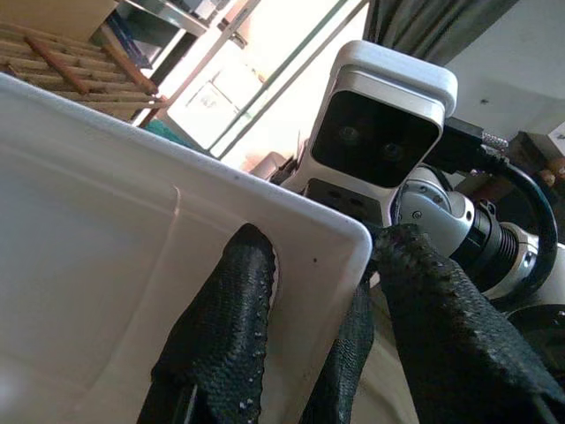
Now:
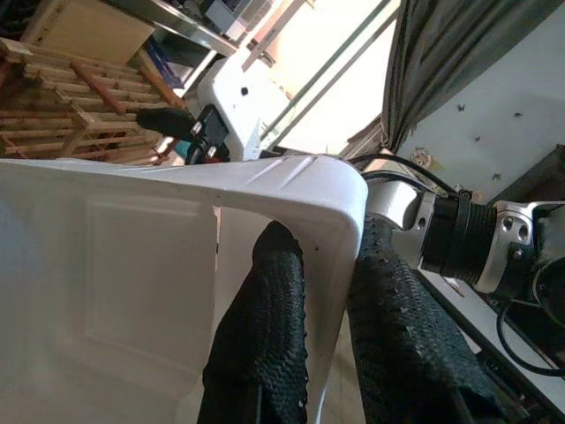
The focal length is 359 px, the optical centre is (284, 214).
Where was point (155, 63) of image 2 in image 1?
[120, 40]
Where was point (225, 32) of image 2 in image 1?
[194, 10]
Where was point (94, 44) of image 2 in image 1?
[50, 17]
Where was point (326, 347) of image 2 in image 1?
moved
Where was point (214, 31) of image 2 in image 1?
[182, 8]
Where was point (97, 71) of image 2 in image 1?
[55, 46]
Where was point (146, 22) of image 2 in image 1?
out of view
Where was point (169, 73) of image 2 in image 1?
[136, 52]
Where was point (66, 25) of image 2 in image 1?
out of view
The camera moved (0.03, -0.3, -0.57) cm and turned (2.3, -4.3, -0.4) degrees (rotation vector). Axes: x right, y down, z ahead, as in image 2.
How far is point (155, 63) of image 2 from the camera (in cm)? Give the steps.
In image 1: (120, 40)
Lens distortion: small
With the camera's turn undone = (120, 40) rotated by (-2.3, 4.3, 0.4) degrees = (155, 61)
Disparity in y = 61 - 63 = -2 px, too small to triangulate
Depth by eye ≈ 117.3 cm
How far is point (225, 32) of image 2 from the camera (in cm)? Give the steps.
In image 1: (194, 10)
Lens distortion: small
With the camera's turn undone = (194, 10) rotated by (-2.3, 4.3, 0.4) degrees = (225, 31)
Disparity in y = 31 - 32 = -1 px, too small to triangulate
Depth by eye ≈ 137.1 cm
